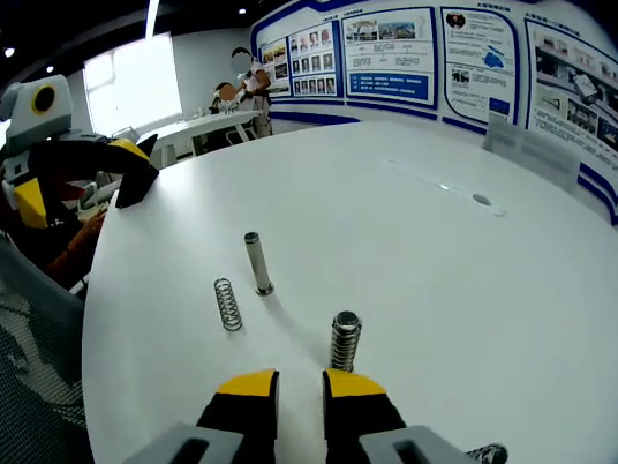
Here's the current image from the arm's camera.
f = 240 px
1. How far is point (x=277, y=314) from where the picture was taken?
Relative to the camera, point (x=277, y=314) sits at a depth of 18.7 cm.
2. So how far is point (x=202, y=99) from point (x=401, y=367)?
Point (x=401, y=367) lies at a distance from point (x=202, y=99) of about 490.3 cm.
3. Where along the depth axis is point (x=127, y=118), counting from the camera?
Point (x=127, y=118) sits 307.5 cm from the camera.
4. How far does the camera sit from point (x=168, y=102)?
Along the camera's viewing axis, point (x=168, y=102) is 341.8 cm out.
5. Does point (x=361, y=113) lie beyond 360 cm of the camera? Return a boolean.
false
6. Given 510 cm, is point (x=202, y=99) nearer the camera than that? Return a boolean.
true
